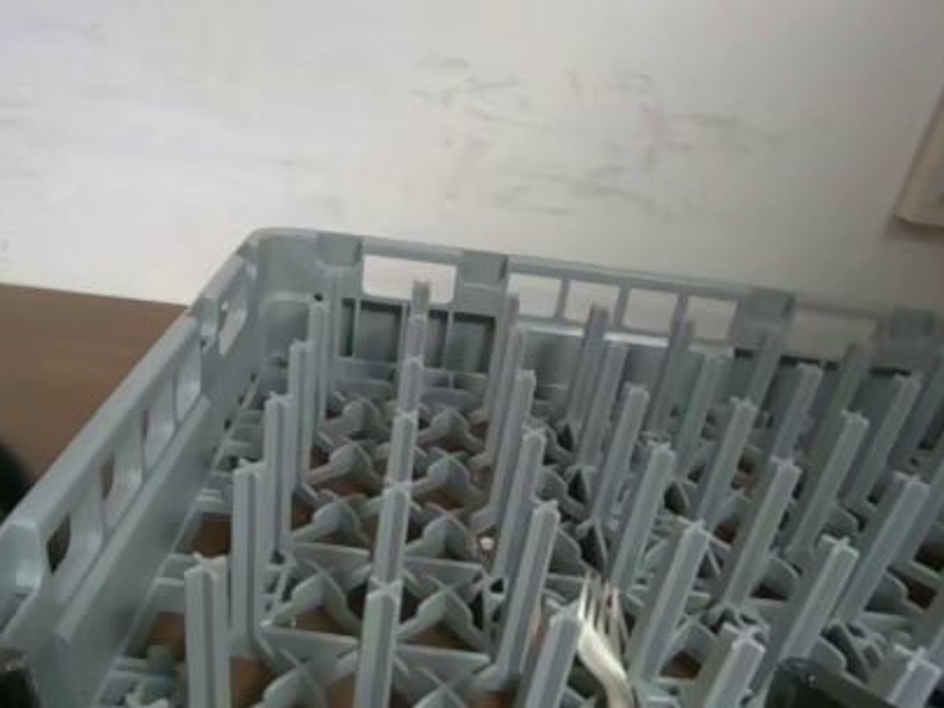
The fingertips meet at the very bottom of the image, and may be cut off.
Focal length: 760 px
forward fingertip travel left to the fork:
0.173 m
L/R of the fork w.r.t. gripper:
right
